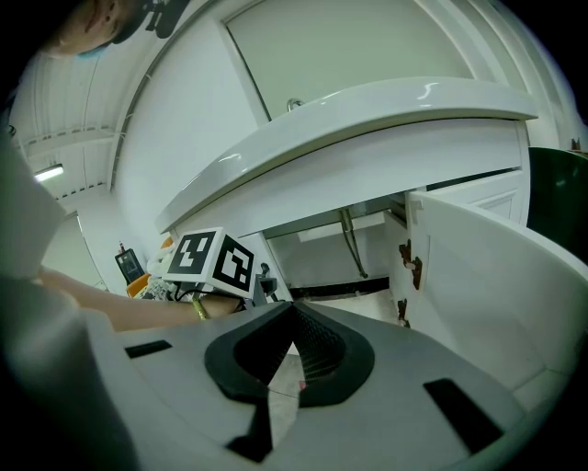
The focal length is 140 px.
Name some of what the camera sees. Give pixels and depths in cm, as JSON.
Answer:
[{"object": "drain pipe", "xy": [351, 242], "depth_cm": 63.0}]

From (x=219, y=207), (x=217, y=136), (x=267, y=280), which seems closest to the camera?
(x=267, y=280)

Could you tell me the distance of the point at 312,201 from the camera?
0.212 m

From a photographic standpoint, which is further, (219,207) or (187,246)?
(219,207)

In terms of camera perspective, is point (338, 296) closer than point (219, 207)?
No

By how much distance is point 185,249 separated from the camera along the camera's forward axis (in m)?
0.133

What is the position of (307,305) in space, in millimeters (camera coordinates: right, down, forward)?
(11, 54, 98)

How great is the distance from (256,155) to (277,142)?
0.034 meters

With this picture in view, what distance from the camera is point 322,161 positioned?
0.608ft

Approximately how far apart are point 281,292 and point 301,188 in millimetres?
228

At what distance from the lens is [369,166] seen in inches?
6.65

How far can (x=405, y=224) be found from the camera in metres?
0.274

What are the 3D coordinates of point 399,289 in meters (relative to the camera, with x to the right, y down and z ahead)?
(0.313, 0.163, 0.333)

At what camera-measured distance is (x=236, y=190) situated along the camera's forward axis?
0.243m

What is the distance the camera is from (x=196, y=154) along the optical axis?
0.774m

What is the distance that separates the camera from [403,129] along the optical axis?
0.134 metres

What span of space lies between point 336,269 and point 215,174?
2.548 feet

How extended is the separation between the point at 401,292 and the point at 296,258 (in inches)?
23.54
